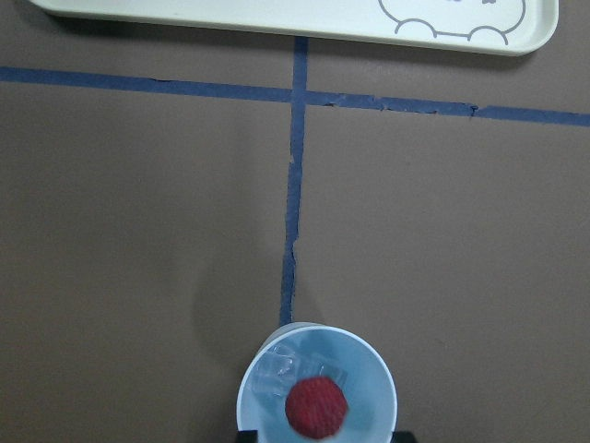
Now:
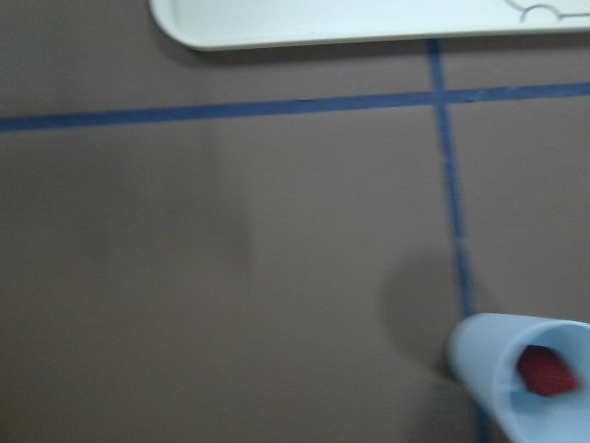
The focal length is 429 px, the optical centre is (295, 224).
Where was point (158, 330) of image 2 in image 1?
out of view
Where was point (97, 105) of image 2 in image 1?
out of view
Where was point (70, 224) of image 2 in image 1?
out of view
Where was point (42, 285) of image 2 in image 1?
out of view
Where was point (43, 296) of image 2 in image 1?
out of view
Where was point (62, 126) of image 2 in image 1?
out of view
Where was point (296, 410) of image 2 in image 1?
out of view
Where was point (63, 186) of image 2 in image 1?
out of view
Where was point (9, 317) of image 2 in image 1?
out of view
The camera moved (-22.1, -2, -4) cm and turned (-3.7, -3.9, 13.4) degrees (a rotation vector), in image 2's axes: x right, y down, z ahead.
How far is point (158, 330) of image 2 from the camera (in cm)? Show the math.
Match in image 1: out of view, so can't triangulate
Depth by eye ≈ 32.5 cm
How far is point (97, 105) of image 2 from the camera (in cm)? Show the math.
Match in image 1: out of view, so can't triangulate
Depth by eye ≈ 32.8 cm
